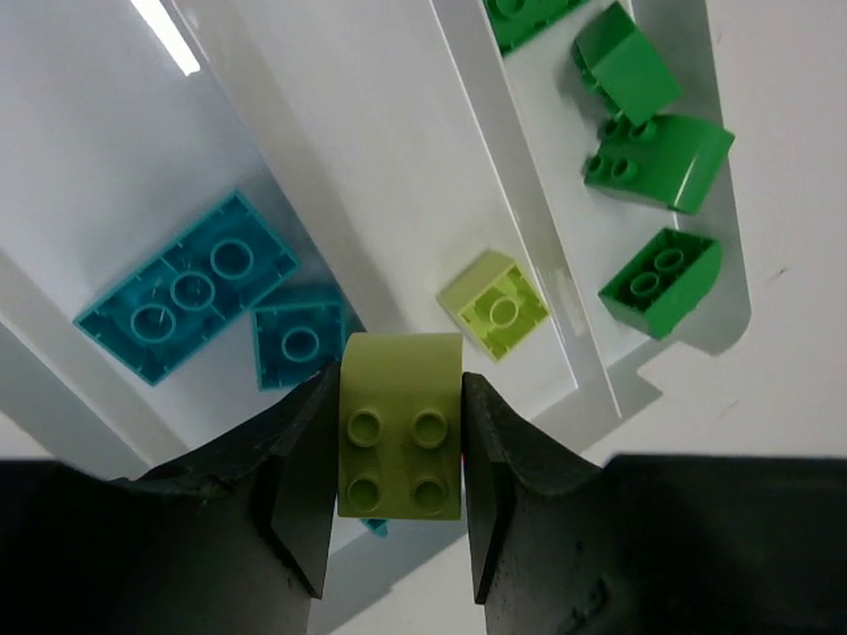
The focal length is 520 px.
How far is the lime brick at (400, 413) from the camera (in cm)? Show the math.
True size ≈ 4.7 cm
Edges: (400, 335), (400, 517)
Apparent size = 517 − 335 = 182 px
Distance = focal length × true size / apparent size = 520 × 4.7 / 182 = 13.4 cm
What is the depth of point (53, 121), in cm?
15.4
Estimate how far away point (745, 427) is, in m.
0.339
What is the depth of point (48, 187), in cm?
15.9
